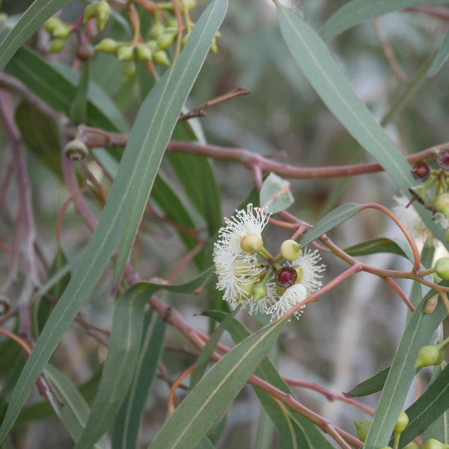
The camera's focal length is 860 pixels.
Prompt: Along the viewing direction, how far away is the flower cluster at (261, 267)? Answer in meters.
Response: 0.238

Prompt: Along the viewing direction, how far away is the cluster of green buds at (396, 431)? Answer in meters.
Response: 0.216

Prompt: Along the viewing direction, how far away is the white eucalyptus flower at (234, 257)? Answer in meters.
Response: 0.240

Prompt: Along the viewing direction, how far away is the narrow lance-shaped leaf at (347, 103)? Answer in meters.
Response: 0.278

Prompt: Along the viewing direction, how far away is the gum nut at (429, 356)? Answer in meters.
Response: 0.213

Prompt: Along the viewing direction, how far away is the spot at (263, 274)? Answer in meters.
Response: 0.233

